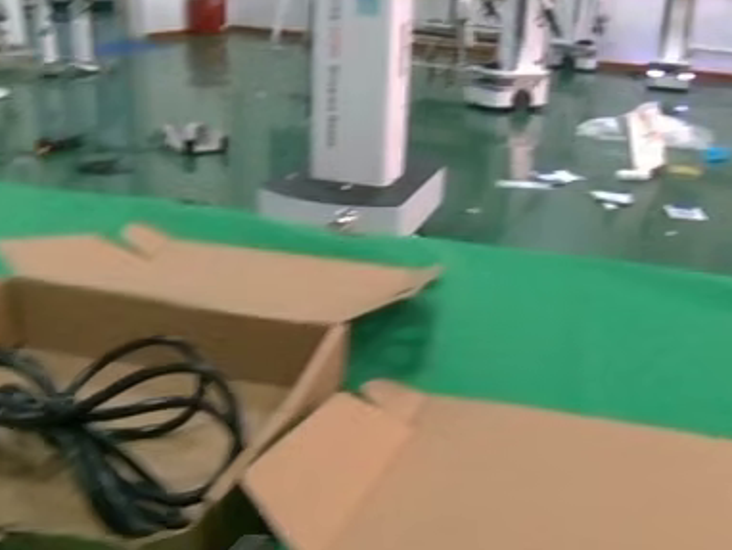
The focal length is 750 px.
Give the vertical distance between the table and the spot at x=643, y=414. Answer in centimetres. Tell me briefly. Measured up from the table, the spot at x=643, y=414 is at 0.0 cm.
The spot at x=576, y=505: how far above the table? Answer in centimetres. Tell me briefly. Measured up from the table, the spot at x=576, y=505 is at 3.0 cm.
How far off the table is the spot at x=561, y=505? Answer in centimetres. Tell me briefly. The spot at x=561, y=505 is 3.0 cm above the table.
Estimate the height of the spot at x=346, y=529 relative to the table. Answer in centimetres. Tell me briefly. The spot at x=346, y=529 is 4.5 cm above the table.
